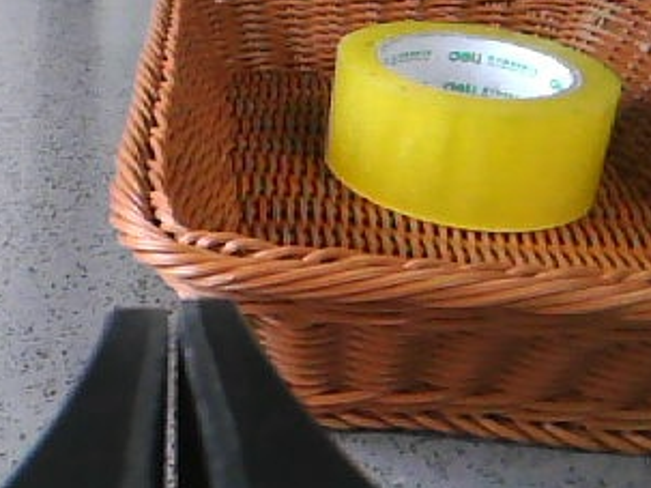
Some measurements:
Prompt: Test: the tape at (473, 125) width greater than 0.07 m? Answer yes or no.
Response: Yes

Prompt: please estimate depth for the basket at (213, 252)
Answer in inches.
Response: 10.6 in

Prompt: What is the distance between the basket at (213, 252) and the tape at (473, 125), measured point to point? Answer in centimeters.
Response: 16.5 cm

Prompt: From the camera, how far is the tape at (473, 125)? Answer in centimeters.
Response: 39.5 cm

